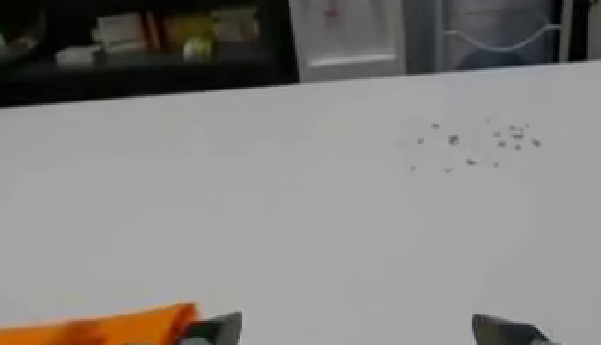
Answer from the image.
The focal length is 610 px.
In this image, which is closer: the point at (93, 113) or the point at (74, 277)? Answer in a sentence.
The point at (74, 277) is closer to the camera.

Which has the larger distance to the camera, the point at (279, 238) or the point at (58, 17)? Answer in a sentence.
I think the point at (58, 17).

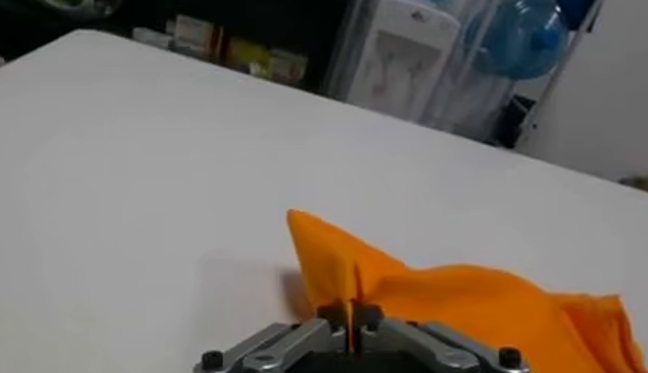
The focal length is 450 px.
In this image, which is closer: the point at (290, 178) or the point at (473, 73)? Answer in a sentence.
The point at (290, 178) is closer to the camera.

Which has the larger distance to the camera, the point at (604, 45) or the point at (97, 89)? Answer in a sentence.
I think the point at (604, 45).

